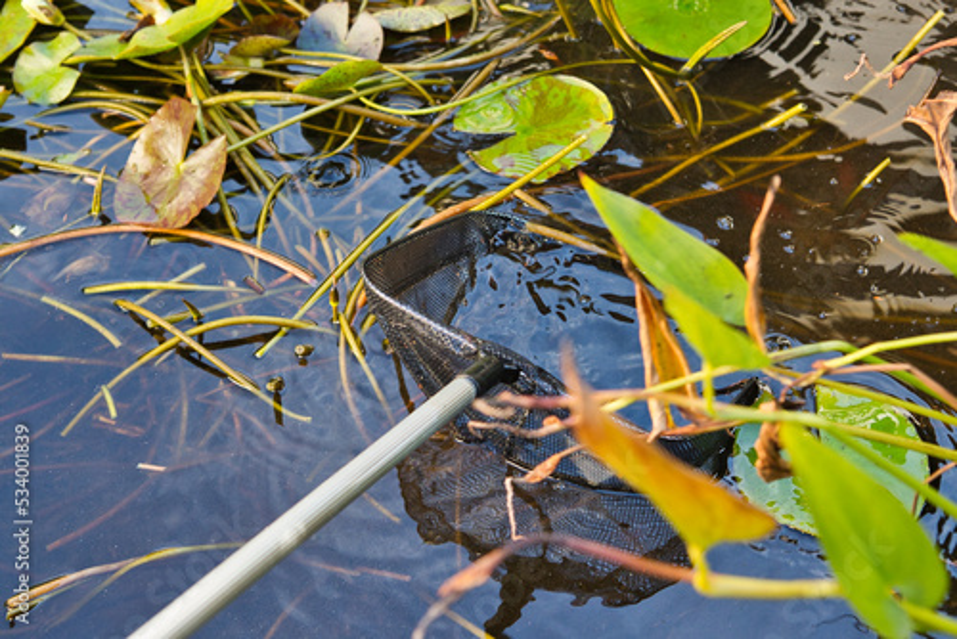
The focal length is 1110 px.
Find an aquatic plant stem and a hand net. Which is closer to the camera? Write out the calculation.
Aquatic plant stem: pixel (177, 343), depth: about 121.1 cm
Hand net: pixel (448, 351), depth: about 101.8 cm
Comparison: 101.8 < 121.1
Closer to the camera: hand net
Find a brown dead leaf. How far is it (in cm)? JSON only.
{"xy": [657, 351], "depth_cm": 78.2}
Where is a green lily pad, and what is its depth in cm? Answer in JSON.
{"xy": [845, 414], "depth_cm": 106.2}
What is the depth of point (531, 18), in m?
1.582
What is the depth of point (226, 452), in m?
1.127
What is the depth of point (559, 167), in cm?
133.4
